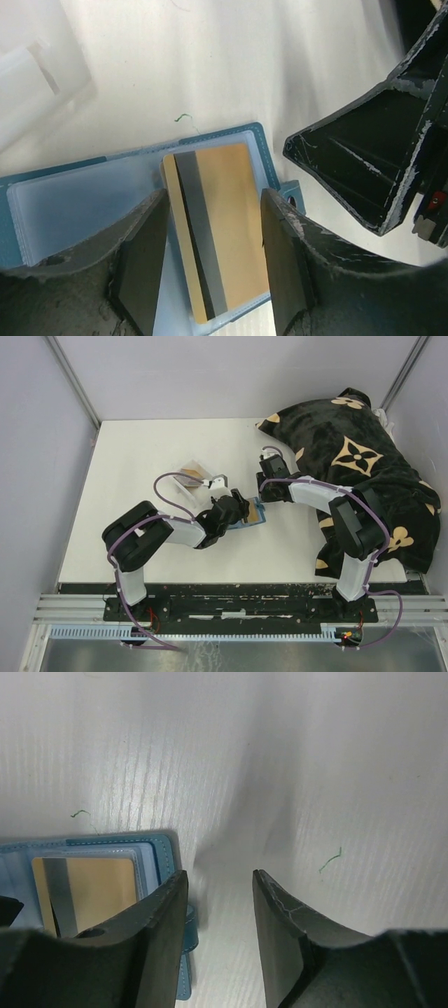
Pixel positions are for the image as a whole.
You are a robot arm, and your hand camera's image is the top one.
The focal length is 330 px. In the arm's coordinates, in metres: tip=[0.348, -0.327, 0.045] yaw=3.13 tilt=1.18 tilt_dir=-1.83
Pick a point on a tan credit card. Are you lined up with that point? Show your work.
Tan credit card: at (230, 215)
Going straight down, the gripper lands at: (192, 199)
Offset right in the picture ≈ 0.023 m
Offset up in the picture ≈ -0.008 m
Picture right, in the arm's axes = (cos(yaw), sin(yaw)) = (cos(3.13), sin(3.13)) = (-1.000, 0.012)
Picture up, in the arm's axes = (-sin(yaw), cos(yaw)) = (-0.012, -1.000)
Move = offset right × picture right + offset up × picture up = 0.023 × (-1.000, 0.012) + (-0.008) × (-0.012, -1.000) = (-0.023, 0.008) m
Target = tip + move = (0.348, -0.327) + (-0.023, 0.008) = (0.325, -0.319) m
Length of the move = √((-0.023)² + 0.008²) = 0.024 m
Lined up (within 0.02 m)? 0.024 ≥ 0.02, so no
